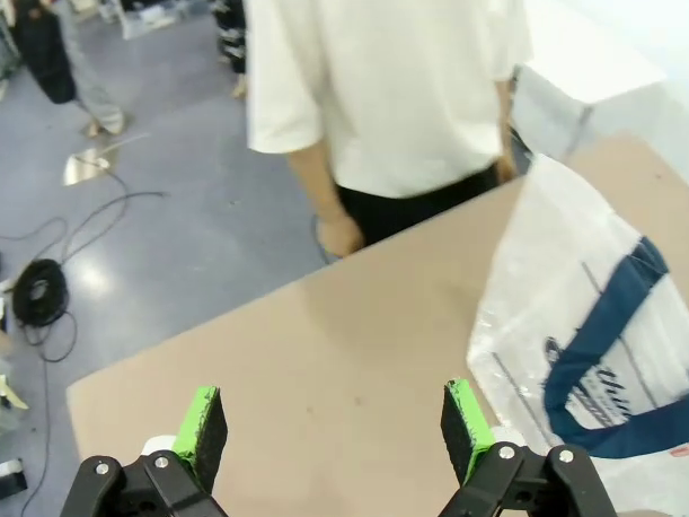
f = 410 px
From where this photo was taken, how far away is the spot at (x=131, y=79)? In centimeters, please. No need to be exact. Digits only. 279
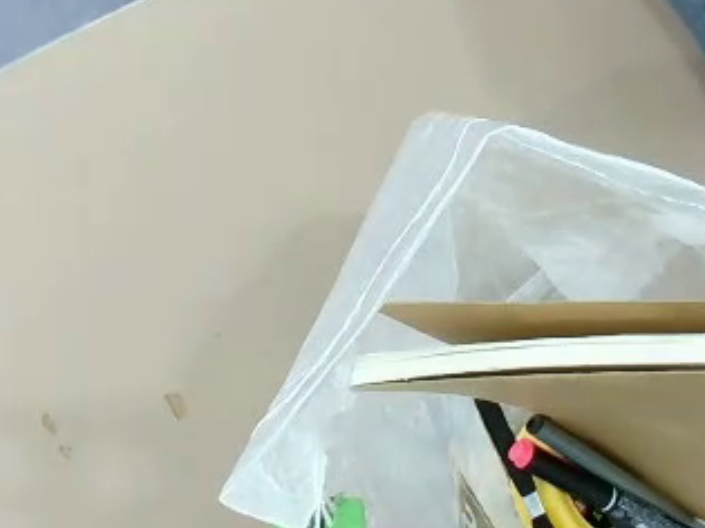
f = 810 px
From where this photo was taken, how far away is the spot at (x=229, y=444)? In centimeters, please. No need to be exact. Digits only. 35
